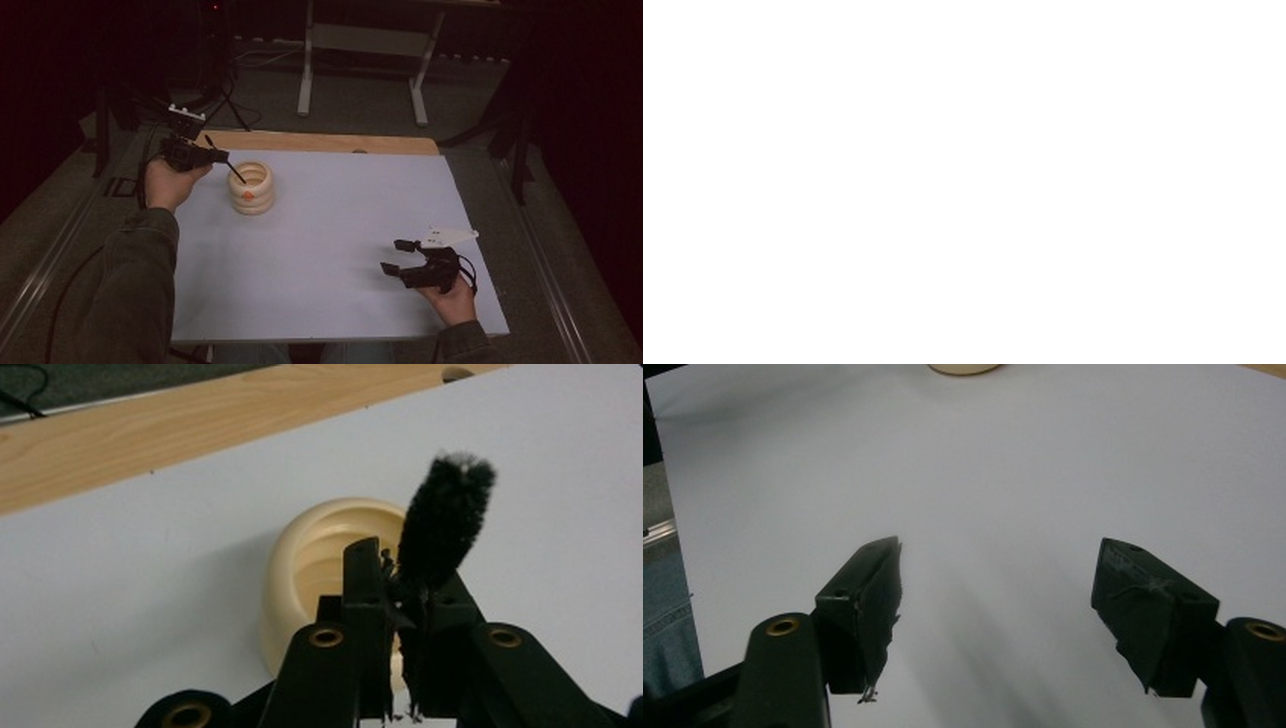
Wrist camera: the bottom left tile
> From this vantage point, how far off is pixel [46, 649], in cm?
It's 25.1 cm away.
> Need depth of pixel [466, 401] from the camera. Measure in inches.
16.3 in from the camera.
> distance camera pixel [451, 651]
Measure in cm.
About 7.8 cm from the camera.
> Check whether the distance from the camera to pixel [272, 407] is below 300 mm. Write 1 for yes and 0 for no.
0
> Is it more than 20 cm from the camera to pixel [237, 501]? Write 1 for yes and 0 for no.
1
